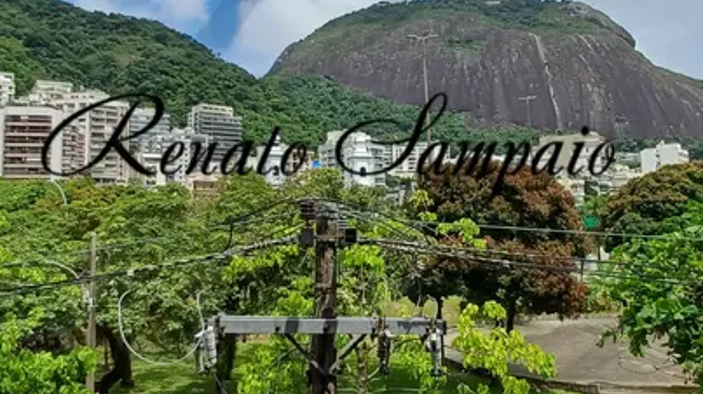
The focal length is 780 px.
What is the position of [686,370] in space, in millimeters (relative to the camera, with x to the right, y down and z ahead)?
(2488, 1282, 6005)

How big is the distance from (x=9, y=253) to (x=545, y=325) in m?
26.8

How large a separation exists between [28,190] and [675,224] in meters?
46.9

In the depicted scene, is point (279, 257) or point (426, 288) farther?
point (426, 288)

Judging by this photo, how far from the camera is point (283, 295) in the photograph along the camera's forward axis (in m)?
15.8

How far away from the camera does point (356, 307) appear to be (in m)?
15.8

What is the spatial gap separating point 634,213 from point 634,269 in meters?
41.3

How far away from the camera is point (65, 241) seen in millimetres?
19968

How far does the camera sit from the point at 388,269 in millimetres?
20777

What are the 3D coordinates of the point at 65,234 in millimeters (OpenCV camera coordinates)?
(-8162, 1051, 22149)

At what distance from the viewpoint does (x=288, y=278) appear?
1848 cm

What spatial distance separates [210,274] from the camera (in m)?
18.5

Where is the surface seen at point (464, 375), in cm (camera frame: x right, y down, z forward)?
(343, 542, 2440)

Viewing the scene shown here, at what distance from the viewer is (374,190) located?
2788 cm

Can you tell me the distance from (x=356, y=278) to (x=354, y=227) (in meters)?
8.22

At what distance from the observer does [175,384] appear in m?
24.1

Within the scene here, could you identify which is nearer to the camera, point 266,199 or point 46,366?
point 46,366

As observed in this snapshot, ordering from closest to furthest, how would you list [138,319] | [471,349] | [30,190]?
[471,349], [138,319], [30,190]

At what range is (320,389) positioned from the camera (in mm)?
6485

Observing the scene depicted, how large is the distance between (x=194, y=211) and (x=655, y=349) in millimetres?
18767

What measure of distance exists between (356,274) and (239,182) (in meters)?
10.7

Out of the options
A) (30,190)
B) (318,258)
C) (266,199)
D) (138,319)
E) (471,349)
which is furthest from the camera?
(30,190)

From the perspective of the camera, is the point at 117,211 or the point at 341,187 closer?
the point at 117,211
